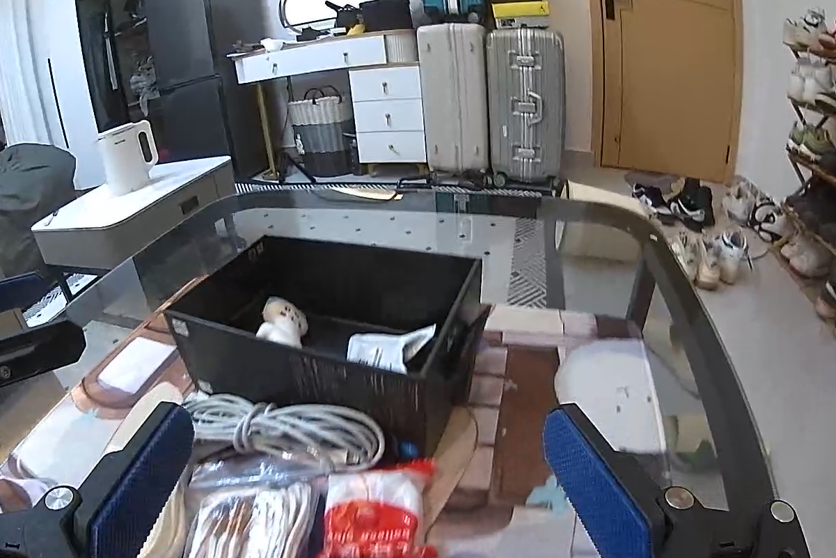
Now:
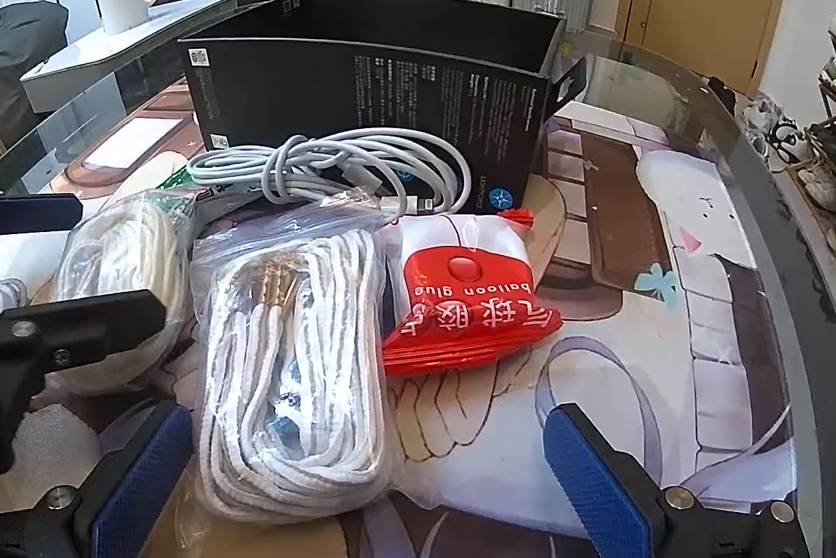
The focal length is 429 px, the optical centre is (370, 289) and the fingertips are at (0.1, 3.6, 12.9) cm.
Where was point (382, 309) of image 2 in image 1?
[308, 541]
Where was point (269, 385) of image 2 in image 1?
out of view
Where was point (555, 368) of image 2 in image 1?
out of view
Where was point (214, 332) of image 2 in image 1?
[195, 549]
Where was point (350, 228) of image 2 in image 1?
[295, 480]
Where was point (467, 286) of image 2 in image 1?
[365, 532]
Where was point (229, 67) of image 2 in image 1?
[203, 337]
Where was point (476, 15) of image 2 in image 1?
[402, 265]
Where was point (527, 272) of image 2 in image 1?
[413, 519]
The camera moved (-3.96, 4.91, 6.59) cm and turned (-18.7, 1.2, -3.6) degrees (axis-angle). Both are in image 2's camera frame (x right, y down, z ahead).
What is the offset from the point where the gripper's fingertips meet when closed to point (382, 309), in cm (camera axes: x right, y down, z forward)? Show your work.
Match in image 1: (308, 541)
Lens distortion: too large to triangulate
Depth ~ 13.3 cm
Right of the camera = (x - centre x) * depth / focal length = (382 - 370) * 13.3 / 429 = 0.4 cm
Down from the camera = (y - centre y) * depth / focal length = (309 - 289) * 13.3 / 429 = 0.6 cm
From the fingertips = (right, down, depth) - fingertips = (0.4, 0.6, 13.3) - (0.1, 3.6, 12.9) = (0.3, -3.0, 0.4) cm
Between the fingers? no
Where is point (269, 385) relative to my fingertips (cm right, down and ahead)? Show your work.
Match in image 1: out of view, so can't triangulate
Depth ~ 11.1 cm
Right of the camera = (x - centre x) * depth / focal length = (269 - 370) * 11.1 / 429 = -2.6 cm
Down from the camera = (y - centre y) * depth / focal length = (385 - 289) * 11.1 / 429 = 2.5 cm
From the fingertips = (right, down, depth) - fingertips = (-2.6, 2.5, 11.1) - (0.1, 3.6, 12.9) = (-2.7, -1.1, -1.8) cm
Between the fingers? maybe
